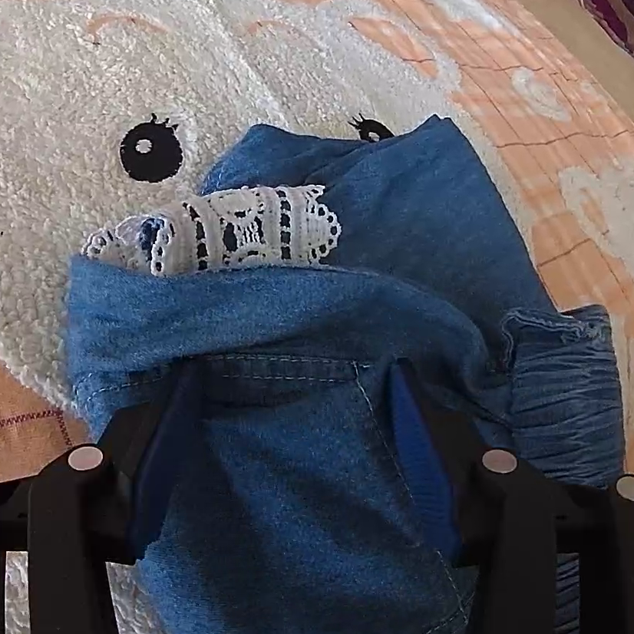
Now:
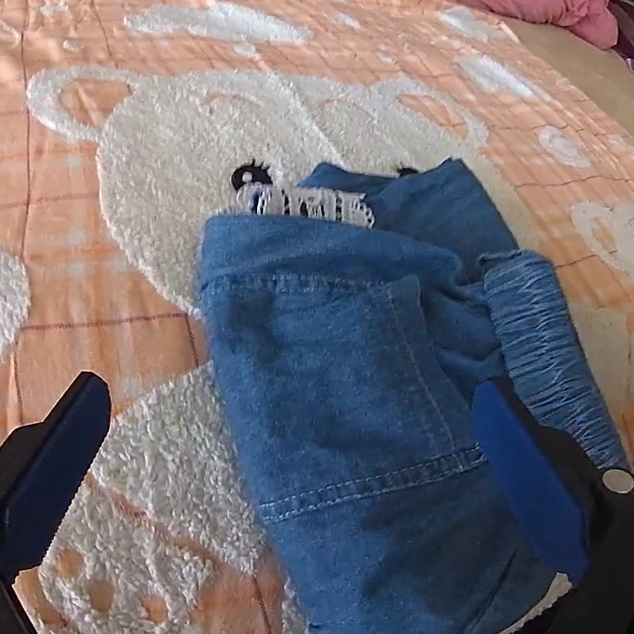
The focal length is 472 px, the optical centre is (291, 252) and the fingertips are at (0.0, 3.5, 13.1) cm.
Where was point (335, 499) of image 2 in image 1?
out of view
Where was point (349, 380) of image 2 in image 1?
[324, 544]
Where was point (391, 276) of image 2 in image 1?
[372, 356]
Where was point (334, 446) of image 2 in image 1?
[318, 627]
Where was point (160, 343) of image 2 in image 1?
[24, 466]
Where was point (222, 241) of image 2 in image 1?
[101, 312]
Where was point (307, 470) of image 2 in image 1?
out of view
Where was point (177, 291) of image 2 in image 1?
[41, 372]
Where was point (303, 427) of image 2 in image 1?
[270, 606]
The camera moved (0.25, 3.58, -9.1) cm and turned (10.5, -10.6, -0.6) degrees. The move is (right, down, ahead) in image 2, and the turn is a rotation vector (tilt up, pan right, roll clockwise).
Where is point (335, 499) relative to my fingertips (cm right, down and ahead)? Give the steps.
Match in image 1: out of view, so can't triangulate
Depth ≈ 13.4 cm
Right of the camera ≈ 1.4 cm
Down from the camera ≈ 7.8 cm
From the fingertips = (right, down, depth) - fingertips = (1.4, 7.8, 13.4) - (0.0, 3.5, 13.1) = (1.4, 4.3, 0.3) cm
Between the fingers? no
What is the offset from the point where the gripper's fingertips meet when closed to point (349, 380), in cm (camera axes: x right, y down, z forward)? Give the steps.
Match in image 1: (324, 544)
Lens distortion: too large to triangulate
Depth ≈ 15.8 cm
Right of the camera = (x - centre x) × depth / focal length = (349 - 291) × 15.8 / 472 = 1.9 cm
Down from the camera = (y - centre y) × depth / focal length = (380 - 252) × 15.8 / 472 = 4.3 cm
From the fingertips = (right, down, depth) - fingertips = (1.9, 4.3, 15.8) - (0.0, 3.5, 13.1) = (1.9, 0.8, 2.7) cm
Between the fingers? no
